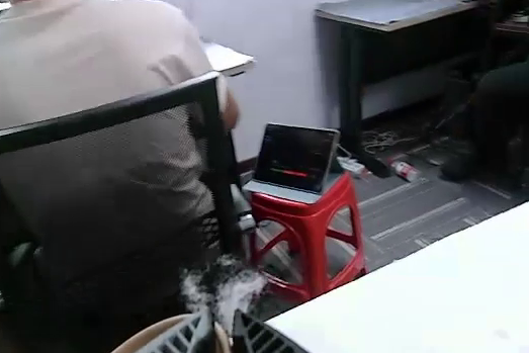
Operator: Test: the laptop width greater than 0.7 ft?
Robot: Yep
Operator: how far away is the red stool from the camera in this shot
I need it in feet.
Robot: 4.4
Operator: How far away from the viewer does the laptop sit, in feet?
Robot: 4.5
